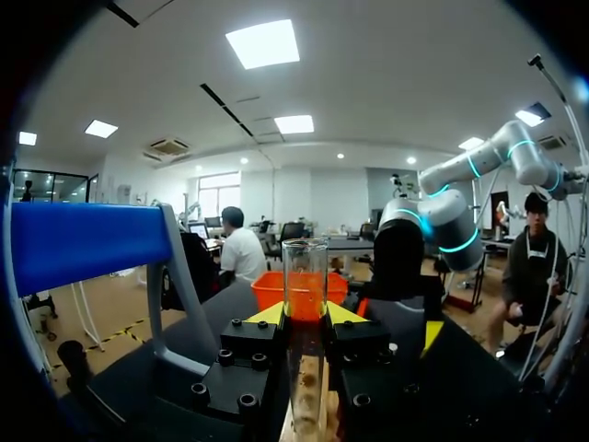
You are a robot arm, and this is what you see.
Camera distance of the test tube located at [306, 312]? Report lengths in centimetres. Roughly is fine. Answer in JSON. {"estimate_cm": 8}
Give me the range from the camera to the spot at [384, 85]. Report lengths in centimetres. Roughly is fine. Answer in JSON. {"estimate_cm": 174}
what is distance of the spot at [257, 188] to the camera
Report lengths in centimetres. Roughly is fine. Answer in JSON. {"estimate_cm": 524}
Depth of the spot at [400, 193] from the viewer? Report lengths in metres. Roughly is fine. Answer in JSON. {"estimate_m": 2.15}
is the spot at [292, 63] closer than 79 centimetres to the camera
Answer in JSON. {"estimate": false}
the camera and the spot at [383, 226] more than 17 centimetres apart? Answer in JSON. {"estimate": true}
